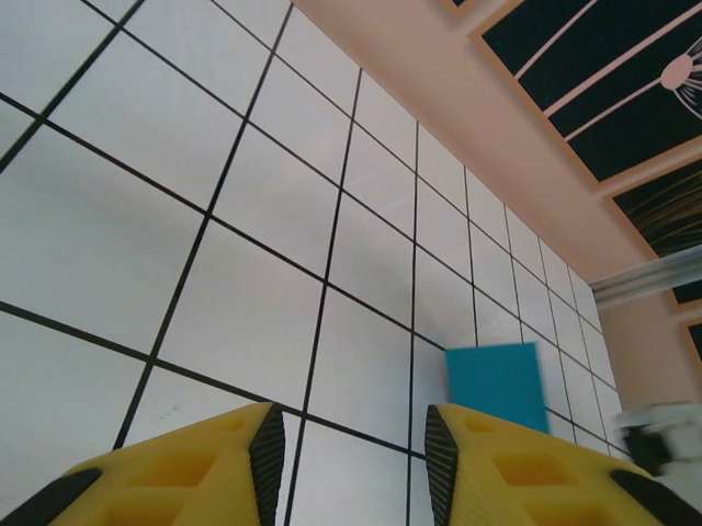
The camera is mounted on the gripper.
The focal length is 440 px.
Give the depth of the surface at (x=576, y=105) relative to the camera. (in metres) 0.546 metres
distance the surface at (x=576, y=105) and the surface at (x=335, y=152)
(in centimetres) 35.0 centimetres
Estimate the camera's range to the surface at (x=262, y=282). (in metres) 0.287 metres
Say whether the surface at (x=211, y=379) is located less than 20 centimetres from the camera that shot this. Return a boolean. false
